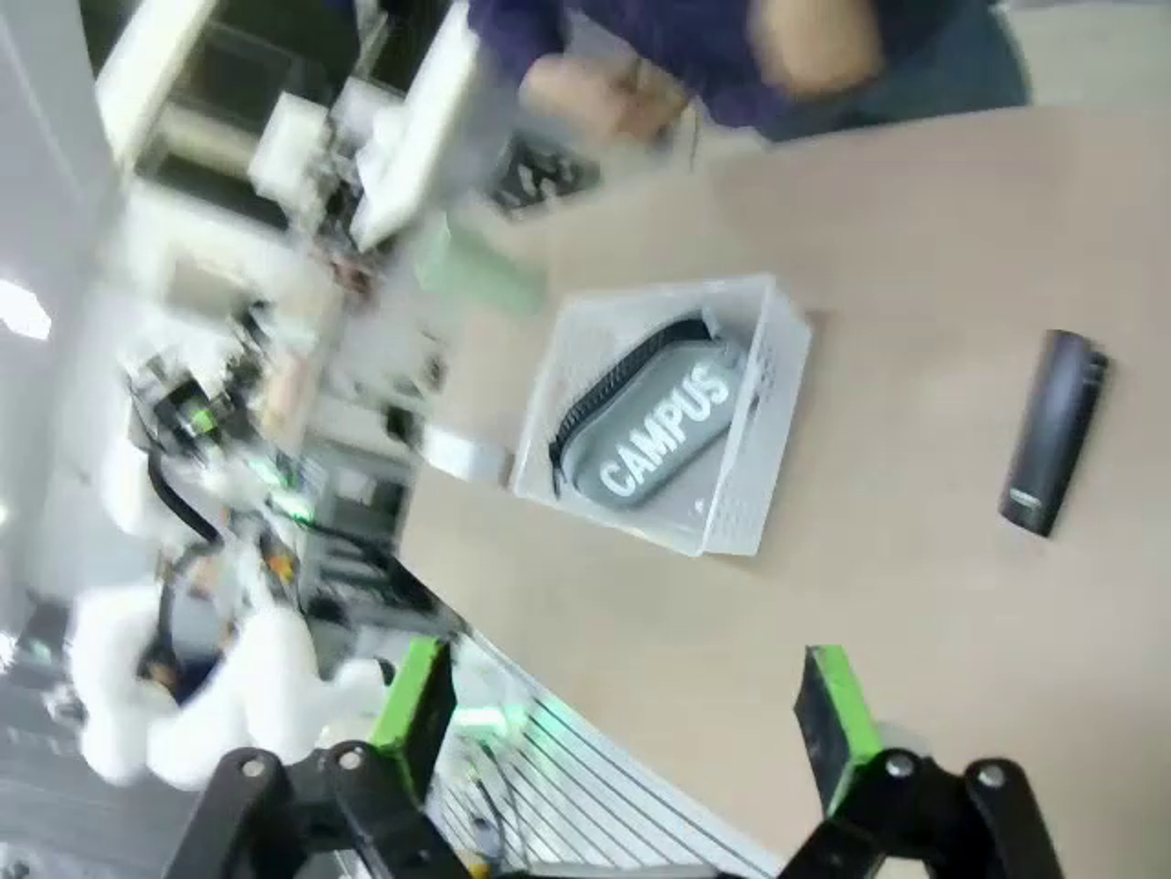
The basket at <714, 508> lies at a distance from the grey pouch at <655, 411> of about 13.6 centimeters.
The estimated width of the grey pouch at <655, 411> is 10.6 centimeters.
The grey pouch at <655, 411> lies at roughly 58.7 centimeters from the camera.
